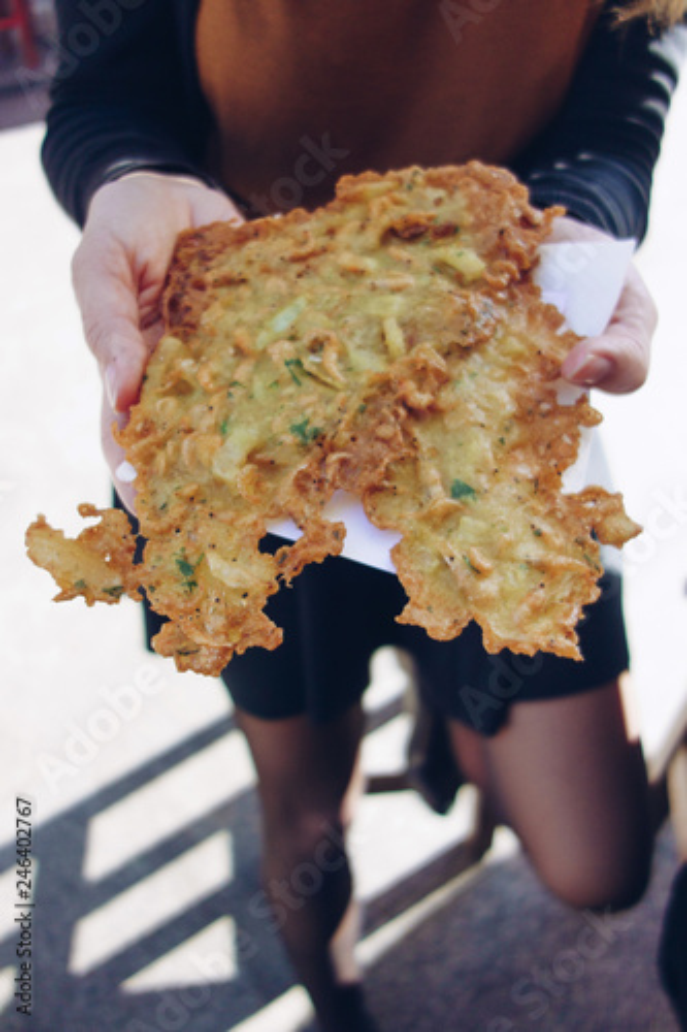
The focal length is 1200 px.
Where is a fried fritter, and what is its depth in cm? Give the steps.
Location: (366, 415)
Edges: (52, 572), (560, 325)
Size in the image = √((560 − 52)² + (572 − 325)²) = 565 px
Actual size ≈ 24.0 cm
Distance from the camera = focal length × actual size ÷ size in the image = 1200 × 24.0 ÷ 565 = 51.0 cm
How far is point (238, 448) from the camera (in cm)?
50.6
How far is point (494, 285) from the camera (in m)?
0.525
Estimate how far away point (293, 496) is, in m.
0.494
